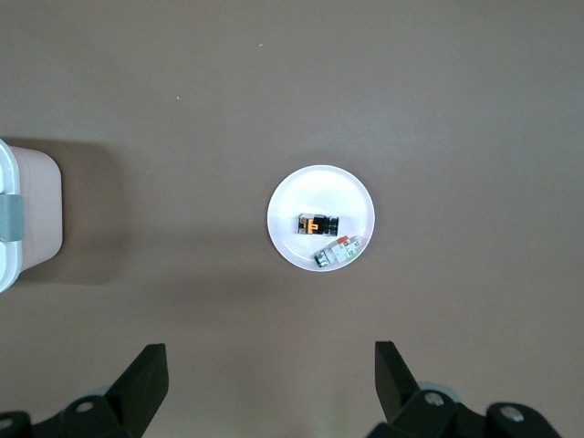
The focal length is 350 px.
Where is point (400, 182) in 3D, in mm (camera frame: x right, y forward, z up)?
(184, 614, 65)

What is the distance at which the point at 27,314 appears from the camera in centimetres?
66.0

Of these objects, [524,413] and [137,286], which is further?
[137,286]

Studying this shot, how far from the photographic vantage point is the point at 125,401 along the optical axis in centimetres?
11.4

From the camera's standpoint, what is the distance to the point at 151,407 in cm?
13.3

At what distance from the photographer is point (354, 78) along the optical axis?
0.594 m

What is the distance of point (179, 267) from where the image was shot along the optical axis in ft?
2.106

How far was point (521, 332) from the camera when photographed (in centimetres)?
64.0

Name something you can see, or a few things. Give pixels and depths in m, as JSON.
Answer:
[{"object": "pink plate", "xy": [292, 192], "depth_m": 0.618}, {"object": "orange switch", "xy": [317, 223], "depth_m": 0.590}, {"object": "white box", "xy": [18, 228], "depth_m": 0.490}]

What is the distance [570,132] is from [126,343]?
87.8 centimetres

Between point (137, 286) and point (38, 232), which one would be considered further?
point (137, 286)

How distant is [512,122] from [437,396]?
2.073 ft

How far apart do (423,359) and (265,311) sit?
1.002 feet

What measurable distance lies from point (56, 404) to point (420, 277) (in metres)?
0.736

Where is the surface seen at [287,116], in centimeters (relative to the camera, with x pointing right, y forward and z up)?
(-1.1, 60.5, 17.8)

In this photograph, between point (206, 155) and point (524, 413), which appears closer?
point (524, 413)

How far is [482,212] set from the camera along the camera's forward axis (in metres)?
0.616

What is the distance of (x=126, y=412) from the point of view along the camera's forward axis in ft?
0.376
